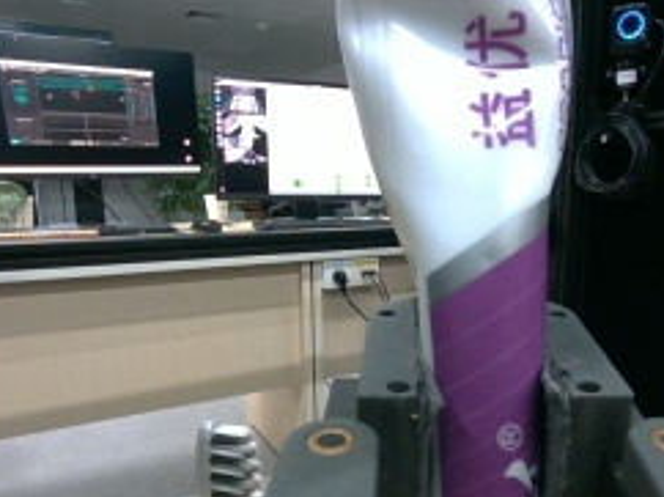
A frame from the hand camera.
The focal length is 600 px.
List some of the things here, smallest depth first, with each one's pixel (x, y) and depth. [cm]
- coiled black cable: [615, 124], 124.3 cm
- white power outlet: [358, 273], 164.7 cm
- black computer monitor: [303, 144], 181.2 cm

